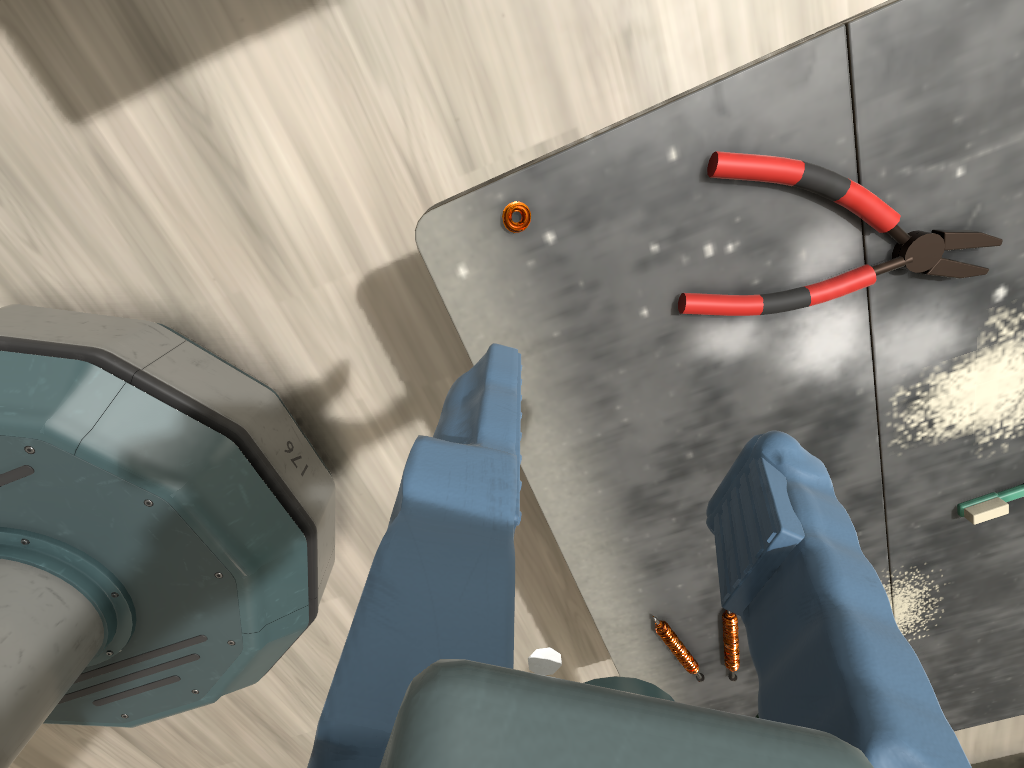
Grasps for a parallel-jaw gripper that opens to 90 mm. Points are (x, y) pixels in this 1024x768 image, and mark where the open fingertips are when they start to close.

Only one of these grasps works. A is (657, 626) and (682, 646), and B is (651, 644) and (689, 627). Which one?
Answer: B

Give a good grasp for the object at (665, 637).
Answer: [[657, 648], [691, 633]]

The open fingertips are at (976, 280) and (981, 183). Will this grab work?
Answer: No

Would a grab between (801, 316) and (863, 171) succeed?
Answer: Yes

